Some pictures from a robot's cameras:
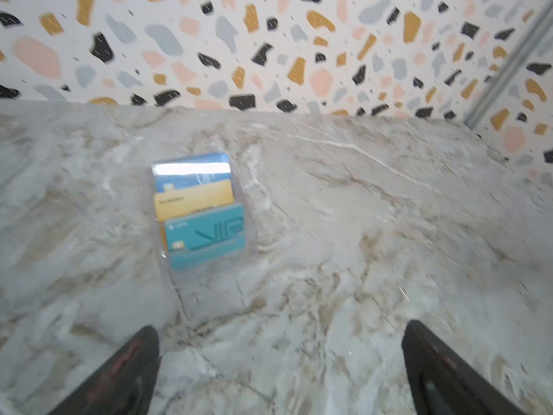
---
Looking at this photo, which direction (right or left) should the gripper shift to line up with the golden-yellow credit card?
left
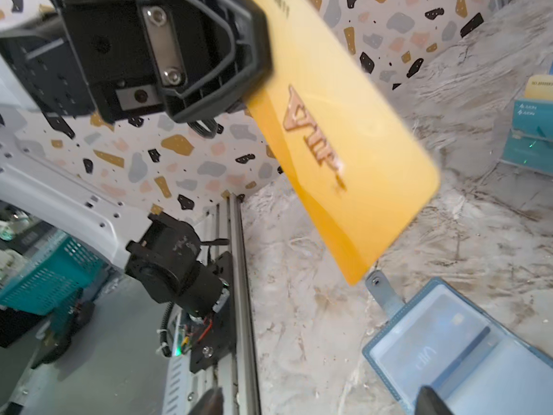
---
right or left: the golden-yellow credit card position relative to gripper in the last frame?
right
